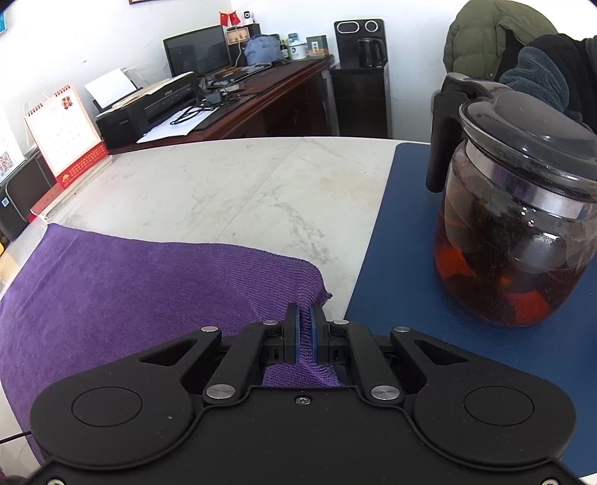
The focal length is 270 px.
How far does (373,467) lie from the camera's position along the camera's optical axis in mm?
36

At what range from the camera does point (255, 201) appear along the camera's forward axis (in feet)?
1.10

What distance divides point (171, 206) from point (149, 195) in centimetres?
8.3

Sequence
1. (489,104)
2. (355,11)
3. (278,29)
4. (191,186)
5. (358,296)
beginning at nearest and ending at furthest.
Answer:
(489,104), (358,296), (191,186), (355,11), (278,29)

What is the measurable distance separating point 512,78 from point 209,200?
586 mm

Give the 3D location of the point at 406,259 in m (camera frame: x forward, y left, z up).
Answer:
(0.230, -0.090, -0.013)

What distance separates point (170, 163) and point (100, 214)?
174 millimetres

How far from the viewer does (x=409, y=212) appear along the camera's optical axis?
27.0cm

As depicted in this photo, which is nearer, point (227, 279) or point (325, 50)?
point (227, 279)

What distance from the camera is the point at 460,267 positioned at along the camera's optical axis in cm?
16.5

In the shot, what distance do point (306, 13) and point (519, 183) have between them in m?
1.93

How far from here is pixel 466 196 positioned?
14.3 cm

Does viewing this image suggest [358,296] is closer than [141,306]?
Yes

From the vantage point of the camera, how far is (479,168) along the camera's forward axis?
0.427 feet

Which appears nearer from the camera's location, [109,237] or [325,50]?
[109,237]

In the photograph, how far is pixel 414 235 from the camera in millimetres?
247

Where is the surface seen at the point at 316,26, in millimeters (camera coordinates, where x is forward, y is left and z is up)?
(1404, -91, 1403)

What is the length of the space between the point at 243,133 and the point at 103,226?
613 millimetres

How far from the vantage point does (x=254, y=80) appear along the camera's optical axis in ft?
3.59

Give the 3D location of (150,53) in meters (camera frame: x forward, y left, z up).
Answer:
(1.053, 0.797, 1.001)

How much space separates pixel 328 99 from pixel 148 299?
1785 millimetres

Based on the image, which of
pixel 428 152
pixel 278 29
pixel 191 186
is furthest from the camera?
pixel 278 29

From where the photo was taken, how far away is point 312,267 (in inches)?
8.41
